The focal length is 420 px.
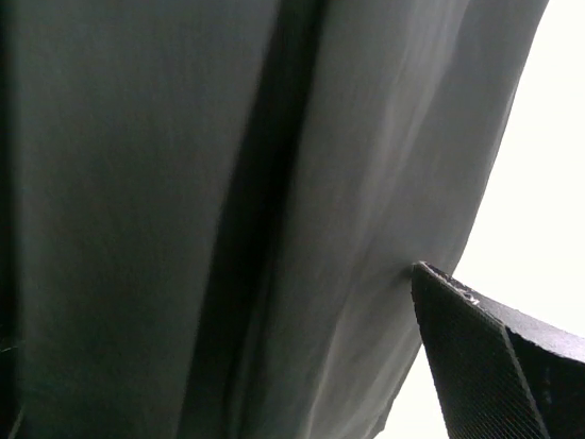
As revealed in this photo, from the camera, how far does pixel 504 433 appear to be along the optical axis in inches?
3.35

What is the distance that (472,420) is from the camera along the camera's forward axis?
0.100 meters

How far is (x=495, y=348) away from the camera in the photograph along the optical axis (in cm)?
8.9

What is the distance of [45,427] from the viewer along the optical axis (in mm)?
81

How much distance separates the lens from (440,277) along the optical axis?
0.125 m

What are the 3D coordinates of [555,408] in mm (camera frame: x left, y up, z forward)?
(-44, -32, 69)

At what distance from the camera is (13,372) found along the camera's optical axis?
71 mm

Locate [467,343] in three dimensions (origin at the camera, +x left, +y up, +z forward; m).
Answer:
(-0.043, -0.031, 0.103)

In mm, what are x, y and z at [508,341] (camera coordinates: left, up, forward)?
(-44, -25, 84)

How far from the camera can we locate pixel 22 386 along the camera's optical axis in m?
0.074

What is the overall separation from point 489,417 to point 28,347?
3.78 inches

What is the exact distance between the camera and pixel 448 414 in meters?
0.115

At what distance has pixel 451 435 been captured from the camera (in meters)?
0.113
